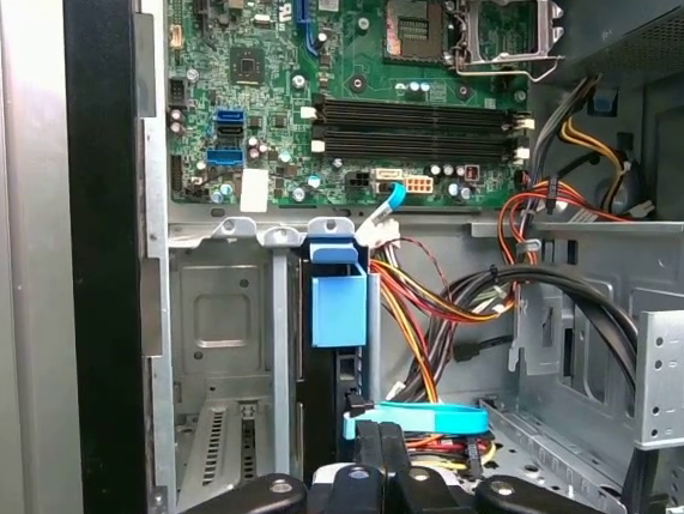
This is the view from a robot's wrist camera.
Length of the straight line joining the spot at (669, 38) and the spot at (102, 471)?
1) 53.8 cm 2) 34.3 cm
-> 2)
Under 30 cm from the camera, the spot at (102, 471)?
1) No 2) Yes
-> 2)
Who's farther from the camera here, the spot at (219, 40) or the spot at (107, 131)?
1) the spot at (107, 131) 2) the spot at (219, 40)
-> 2)
Looking at this photo, what's the depth of the spot at (681, 422)?
1) 10.0 cm 2) 20.2 cm
-> 2)
Work out how far the spot at (669, 38) is from the camera's viewpoint.
1) 46.6 cm 2) 26.4 cm
-> 2)
Range to the spot at (28, 382)?
1) 30.0 cm 2) 43.9 cm
-> 1)
